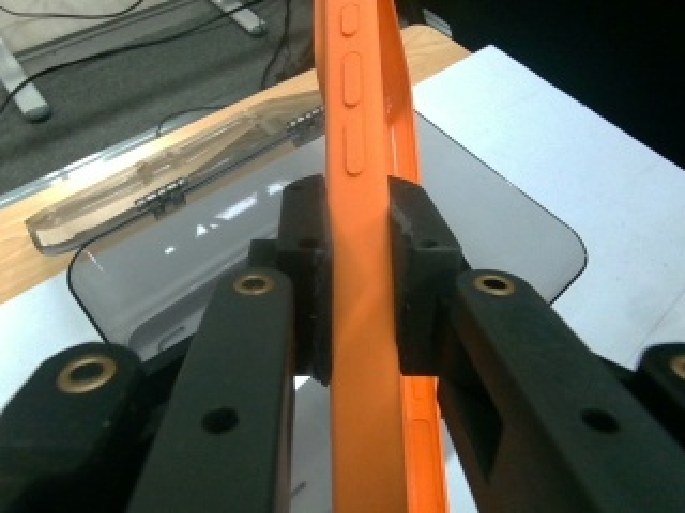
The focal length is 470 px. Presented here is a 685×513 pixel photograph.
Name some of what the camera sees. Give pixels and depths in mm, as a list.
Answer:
- open box (461, 193): 312 mm
- case (362, 161): 100 mm

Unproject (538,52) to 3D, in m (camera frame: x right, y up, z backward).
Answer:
(0.428, 0.449, -1.039)

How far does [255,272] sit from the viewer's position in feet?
0.270

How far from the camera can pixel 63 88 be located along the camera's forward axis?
130.9cm

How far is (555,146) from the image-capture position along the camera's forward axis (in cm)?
45.6

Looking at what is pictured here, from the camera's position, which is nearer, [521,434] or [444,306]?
[521,434]

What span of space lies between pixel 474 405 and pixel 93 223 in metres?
0.345

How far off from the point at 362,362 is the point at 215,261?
0.269 meters

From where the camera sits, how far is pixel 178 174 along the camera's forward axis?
0.385 m

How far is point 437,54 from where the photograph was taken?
53.7 cm

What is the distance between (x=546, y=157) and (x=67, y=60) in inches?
58.70

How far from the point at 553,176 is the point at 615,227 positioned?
0.224 feet

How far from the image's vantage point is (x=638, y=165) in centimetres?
45.6

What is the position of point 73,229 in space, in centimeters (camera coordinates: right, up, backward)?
(-20.3, 2.0, -33.8)

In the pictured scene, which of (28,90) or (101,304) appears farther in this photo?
(28,90)

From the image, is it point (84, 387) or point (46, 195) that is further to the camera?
point (46, 195)

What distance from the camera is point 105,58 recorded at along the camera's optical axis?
4.631ft

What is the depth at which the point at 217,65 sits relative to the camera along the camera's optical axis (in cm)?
146.7
